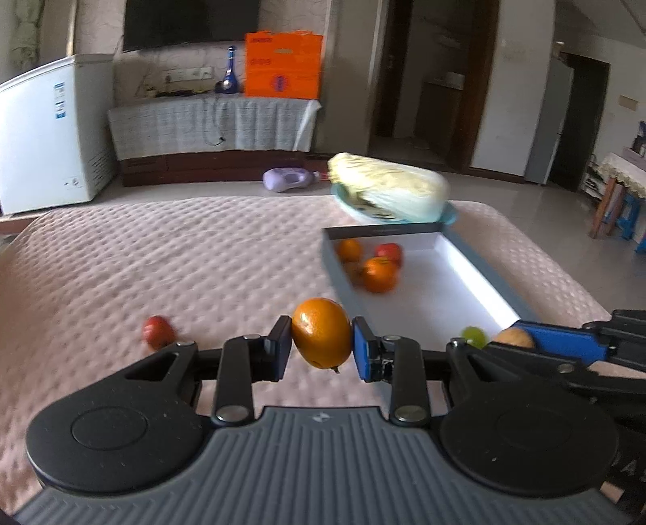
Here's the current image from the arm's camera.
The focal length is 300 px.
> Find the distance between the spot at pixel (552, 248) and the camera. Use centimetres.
Looks like 161.8cm.
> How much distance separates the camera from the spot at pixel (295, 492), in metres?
The spot at pixel (295, 492) sits about 0.038m away.
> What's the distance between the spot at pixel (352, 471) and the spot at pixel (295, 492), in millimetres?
The distance is about 11mm.
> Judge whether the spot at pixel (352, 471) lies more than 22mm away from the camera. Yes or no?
yes
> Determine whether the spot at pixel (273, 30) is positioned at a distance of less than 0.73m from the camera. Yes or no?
no
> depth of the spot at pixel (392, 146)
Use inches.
Roughly 113.0in from the viewpoint.
